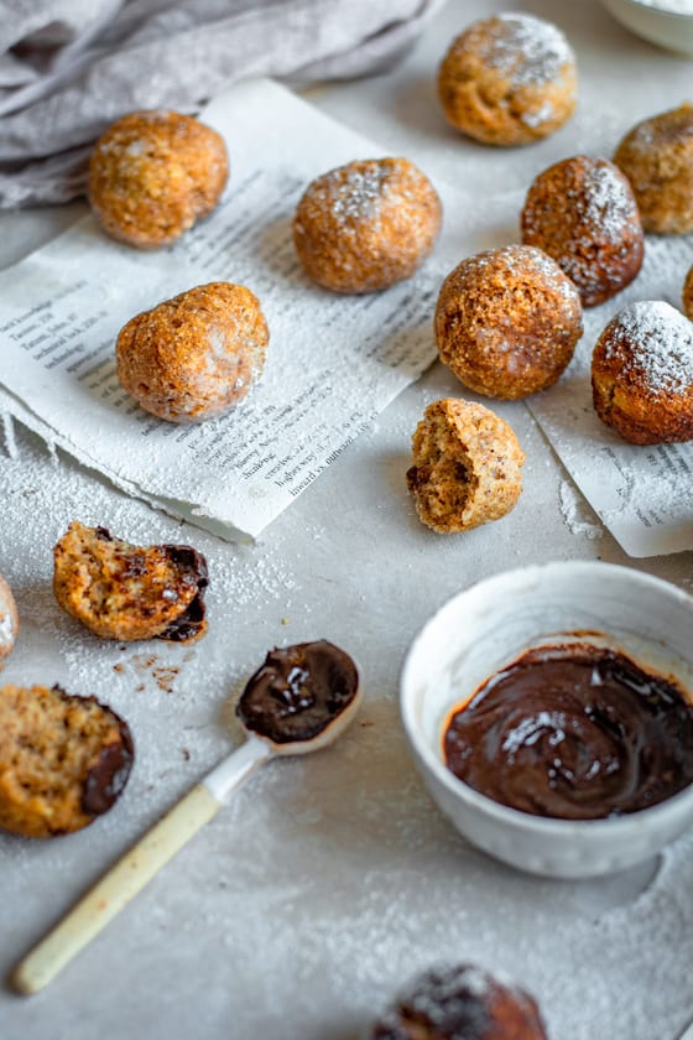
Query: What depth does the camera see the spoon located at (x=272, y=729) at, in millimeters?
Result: 429 mm
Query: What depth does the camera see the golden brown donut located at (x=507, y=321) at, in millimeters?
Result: 489 mm
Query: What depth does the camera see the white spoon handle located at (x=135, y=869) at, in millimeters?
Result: 406 mm
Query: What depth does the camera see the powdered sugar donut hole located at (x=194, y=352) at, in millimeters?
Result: 483 mm
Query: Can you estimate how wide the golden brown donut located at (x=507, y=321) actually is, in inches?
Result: 1.6 in
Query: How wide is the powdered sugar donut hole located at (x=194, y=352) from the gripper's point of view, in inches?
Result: 1.6 in
